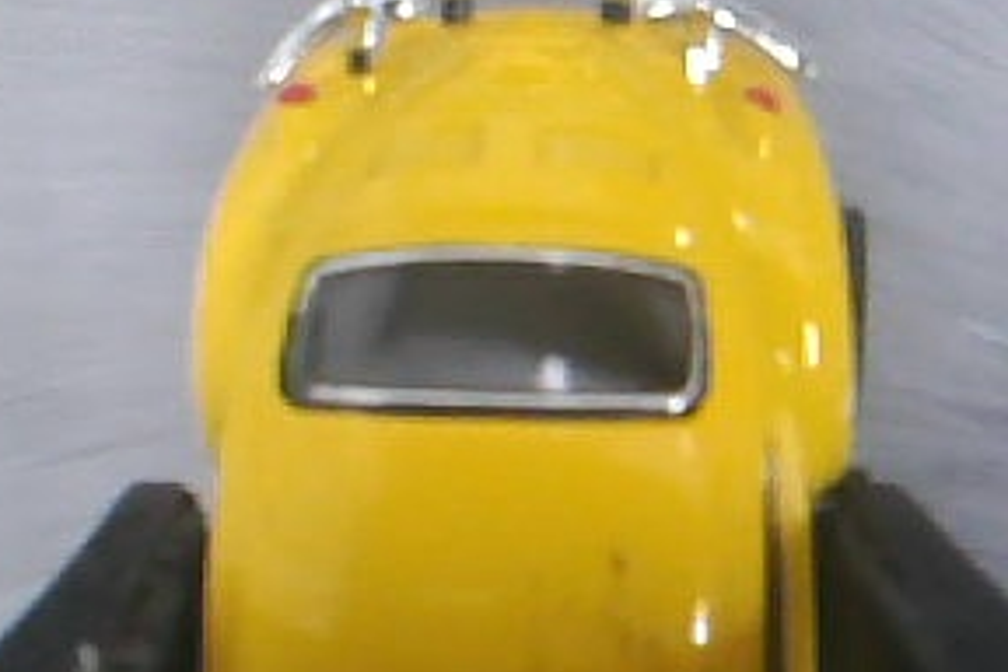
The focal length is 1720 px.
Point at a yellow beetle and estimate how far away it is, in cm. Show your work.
Position in the image: (526, 316)
Edges: (215, 544), (806, 544)
Apparent span = 806 - 215 = 591 px
Actual span ≈ 3.5 cm
Depth = focal length · actual span / apparent span = 1720 · 3.5 / 591 = 10.2 cm
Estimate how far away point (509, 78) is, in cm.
11.0
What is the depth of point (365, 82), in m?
0.116
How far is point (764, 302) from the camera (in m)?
0.105
